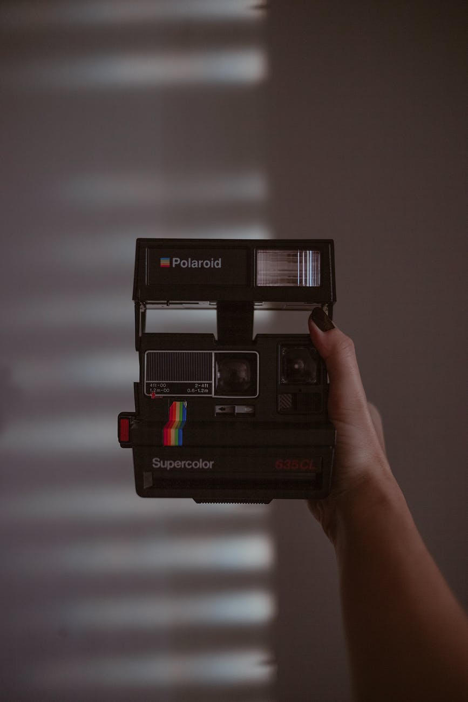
(1) What's the depth to the point at 188,342? Tell me briefly.
Solution: That's 25.7 centimeters.
(2) Along the viewing direction, how far away is the black instant camera at 229,376? Tell me briefly.
Solution: The depth is 26.3 centimeters.
(3) depth of the point at 190,292
Tell me briefly.
Solution: Close to 25.9 centimeters.
(4) Work out how far the camera lens at 236,374 is from the camera's viewpoint. Tell me briefly.
Solution: About 26.3 centimeters.
(5) what is distance of the point at 325,250 to the camera
Tell me briefly.
Solution: Around 25.8 centimeters.
(6) So how far is the black instant camera at 229,376 from the camera lens at 236,374? Tell me briefly.
Solution: My estimate is 0.4 centimeters.
(7) From where this photo was taken, how far away is the point at 233,373? Tell me briefly.
Solution: The point at 233,373 sits about 26.3 centimeters away.
